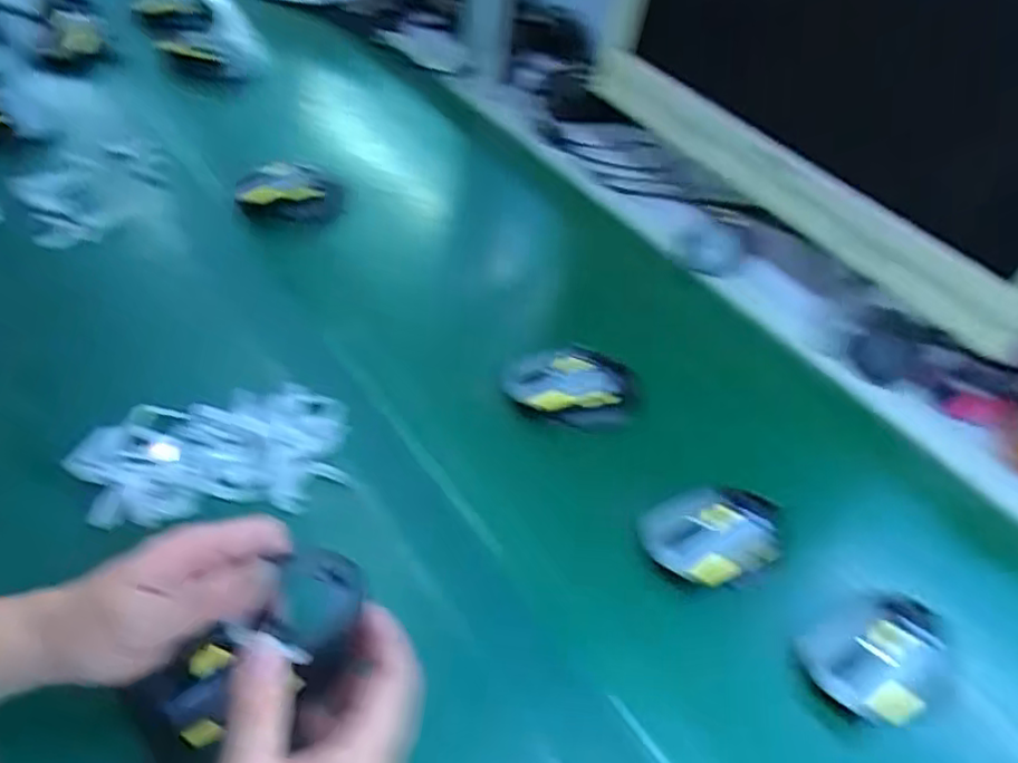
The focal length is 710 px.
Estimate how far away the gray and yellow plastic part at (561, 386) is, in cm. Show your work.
Edges: (506, 370), (636, 401)
Real size: about 11.4 cm
Apparent size = sqrt((636 - 506)^2 + (401 - 370)^2) = 134 px
Distance from the camera = focal length * real size / apparent size = 710 * 11.4 / 134 = 60.4 cm
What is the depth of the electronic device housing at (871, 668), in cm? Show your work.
Edges: (795, 657), (948, 657)
Real size: about 9.9 cm
Apparent size = 948 - 795 = 153 px
Distance from the camera = focal length * real size / apparent size = 710 * 9.9 / 153 = 45.9 cm
